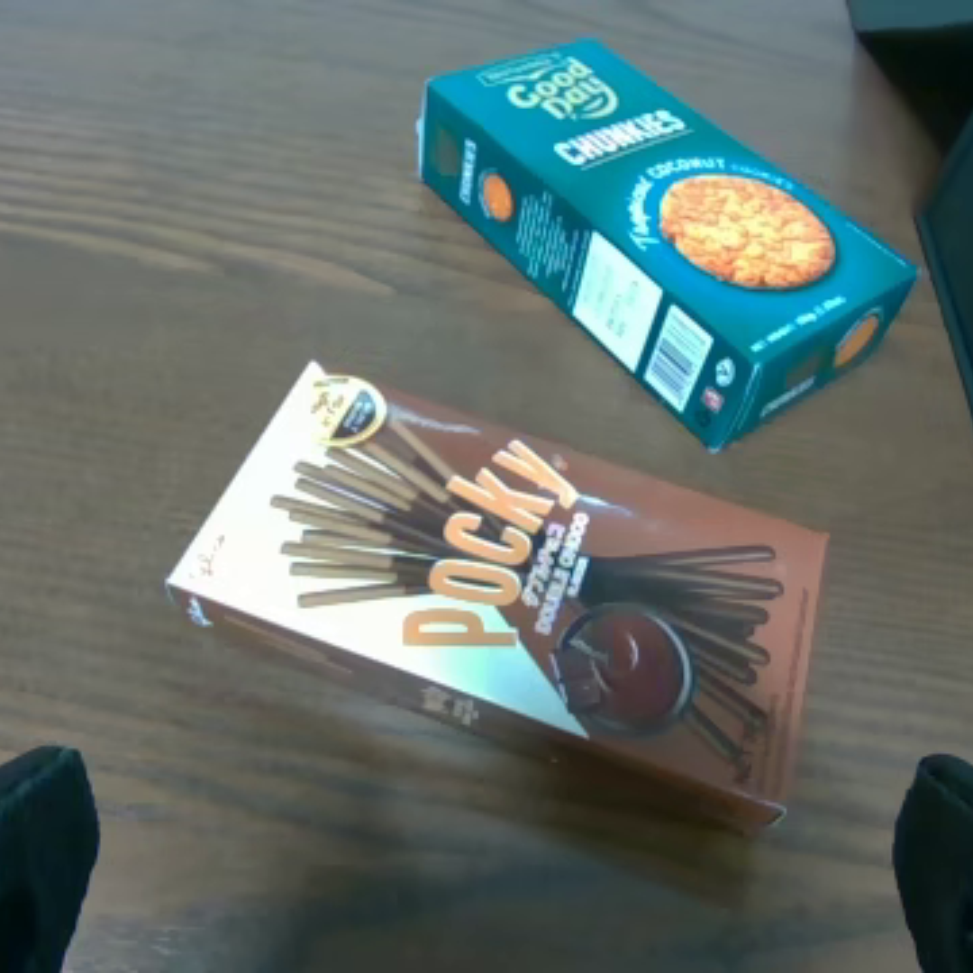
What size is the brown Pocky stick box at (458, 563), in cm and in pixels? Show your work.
True span ≈ 14.5 cm
Edge pixels: (233, 481), (804, 689)
Apparent span = √((804 − 233)² + (689 − 481)²) = 608 px
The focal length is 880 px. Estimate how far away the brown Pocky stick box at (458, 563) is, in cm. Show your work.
Depth = focal length × true span ÷ apparent span = 880 × 14.5 ÷ 608 = 21.0 cm
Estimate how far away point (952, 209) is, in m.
0.333
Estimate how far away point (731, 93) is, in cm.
40.5
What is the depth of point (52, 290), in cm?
28.4
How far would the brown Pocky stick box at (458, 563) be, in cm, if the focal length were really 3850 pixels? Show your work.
Depth = focal length × true span ÷ apparent span = 3850 × 14.5 ÷ 608 = 91.8 cm
